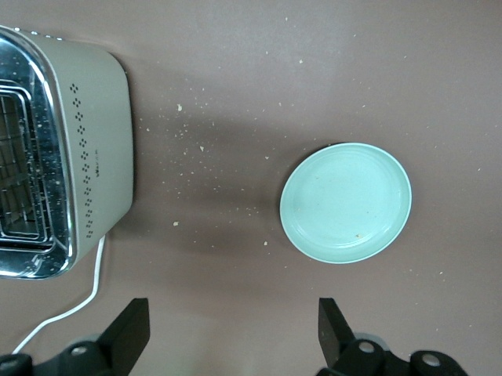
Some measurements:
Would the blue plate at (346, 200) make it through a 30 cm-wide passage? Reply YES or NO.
YES.
